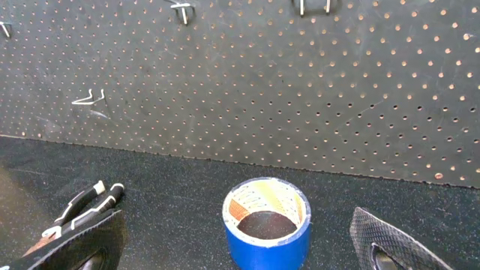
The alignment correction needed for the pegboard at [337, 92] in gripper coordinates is 123 millimeters right and 25 millimeters down.
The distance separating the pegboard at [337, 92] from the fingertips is 266 millimeters.
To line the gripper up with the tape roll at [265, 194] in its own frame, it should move 29 millimeters right and 125 millimeters down.
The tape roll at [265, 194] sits 199 millimeters from the gripper's fingertips.
